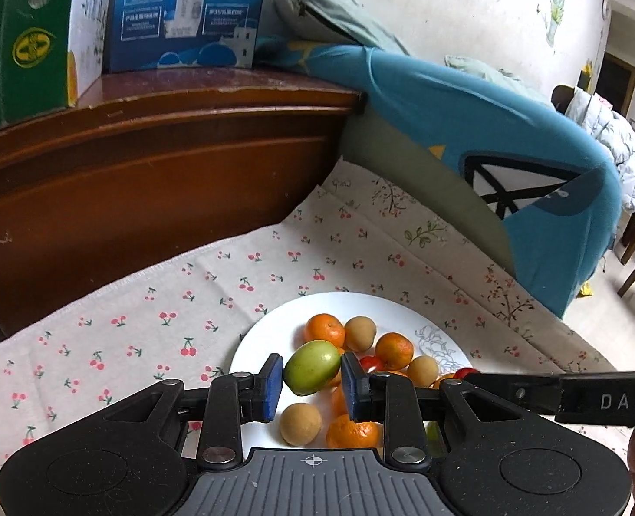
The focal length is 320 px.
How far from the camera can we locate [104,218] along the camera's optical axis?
0.848 ft

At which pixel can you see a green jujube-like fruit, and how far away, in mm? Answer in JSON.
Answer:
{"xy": [312, 367], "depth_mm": 137}

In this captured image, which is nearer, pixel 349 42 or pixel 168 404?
pixel 168 404

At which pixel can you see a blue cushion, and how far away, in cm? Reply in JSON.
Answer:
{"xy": [531, 165], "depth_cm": 22.7}

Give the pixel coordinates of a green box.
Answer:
[23,56]

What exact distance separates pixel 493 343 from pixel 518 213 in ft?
0.427

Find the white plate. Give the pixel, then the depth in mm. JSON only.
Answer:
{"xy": [257, 334], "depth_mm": 244}

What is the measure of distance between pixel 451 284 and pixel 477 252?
45 mm

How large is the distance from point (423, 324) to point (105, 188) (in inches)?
12.58

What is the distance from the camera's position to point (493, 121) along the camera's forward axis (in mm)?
243

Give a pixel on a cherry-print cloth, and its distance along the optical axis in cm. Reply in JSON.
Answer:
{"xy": [139, 312], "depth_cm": 24.7}

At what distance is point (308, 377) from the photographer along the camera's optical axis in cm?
13.5

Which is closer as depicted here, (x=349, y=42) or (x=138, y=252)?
(x=138, y=252)

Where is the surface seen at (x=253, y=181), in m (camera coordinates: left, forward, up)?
(0.070, 0.347, 0.085)

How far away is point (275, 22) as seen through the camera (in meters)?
0.462

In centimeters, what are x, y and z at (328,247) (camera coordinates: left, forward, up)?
(-1.2, 37.0, 1.2)

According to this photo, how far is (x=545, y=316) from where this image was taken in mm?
245

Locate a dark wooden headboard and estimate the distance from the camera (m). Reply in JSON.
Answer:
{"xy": [139, 165], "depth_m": 0.253}

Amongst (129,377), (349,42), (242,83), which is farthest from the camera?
(349,42)

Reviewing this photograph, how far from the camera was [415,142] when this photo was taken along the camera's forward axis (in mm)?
317

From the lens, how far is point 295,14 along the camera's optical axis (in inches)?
13.75

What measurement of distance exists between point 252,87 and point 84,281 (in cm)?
25.7

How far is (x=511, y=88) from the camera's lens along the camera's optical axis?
2.966ft
